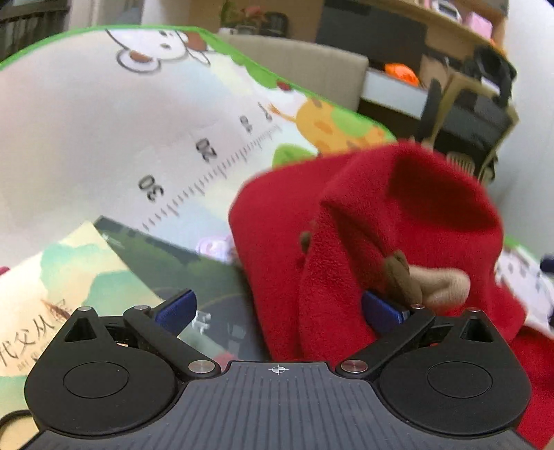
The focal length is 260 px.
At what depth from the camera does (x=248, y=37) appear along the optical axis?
1077 millimetres

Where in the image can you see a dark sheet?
(166,256)

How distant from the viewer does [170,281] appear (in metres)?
0.196

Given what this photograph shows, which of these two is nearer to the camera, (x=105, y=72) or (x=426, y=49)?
(x=105, y=72)

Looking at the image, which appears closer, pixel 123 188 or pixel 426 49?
pixel 123 188

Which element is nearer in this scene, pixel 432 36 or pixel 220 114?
pixel 220 114

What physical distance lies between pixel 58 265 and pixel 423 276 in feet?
0.868

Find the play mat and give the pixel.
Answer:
(104, 138)

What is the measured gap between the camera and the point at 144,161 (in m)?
0.265

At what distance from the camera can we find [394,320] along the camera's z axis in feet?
0.316

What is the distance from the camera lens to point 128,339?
0.266 feet

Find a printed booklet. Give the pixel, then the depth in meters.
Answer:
(69, 277), 0.155 meters

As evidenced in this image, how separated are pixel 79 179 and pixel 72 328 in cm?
20.9

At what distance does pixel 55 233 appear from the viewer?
0.178 m

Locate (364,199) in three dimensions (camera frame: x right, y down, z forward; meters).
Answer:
(0.048, -0.017, 0.138)

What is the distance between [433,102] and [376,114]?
500mm

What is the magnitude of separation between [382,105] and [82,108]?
4.367 ft

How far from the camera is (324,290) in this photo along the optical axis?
125 mm

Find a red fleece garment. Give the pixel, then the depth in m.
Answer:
[374, 222], 0.136 m

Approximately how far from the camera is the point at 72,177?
201 mm

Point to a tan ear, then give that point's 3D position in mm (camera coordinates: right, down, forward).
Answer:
(440,282), at (90, 29, 121)

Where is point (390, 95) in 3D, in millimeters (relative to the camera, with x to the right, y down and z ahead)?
(582, -692, 1117)
